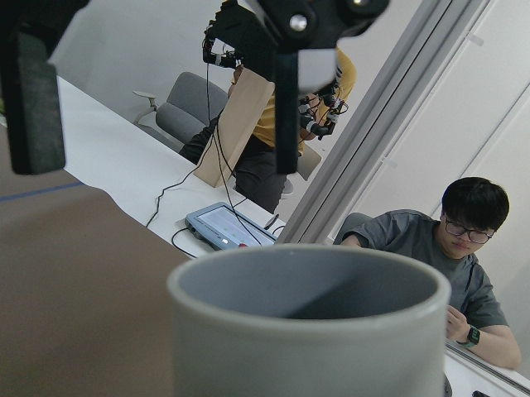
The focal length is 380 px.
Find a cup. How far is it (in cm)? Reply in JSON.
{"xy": [306, 346], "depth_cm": 8.2}
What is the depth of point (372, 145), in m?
0.517
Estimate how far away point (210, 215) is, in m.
1.032
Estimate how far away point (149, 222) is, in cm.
90.7
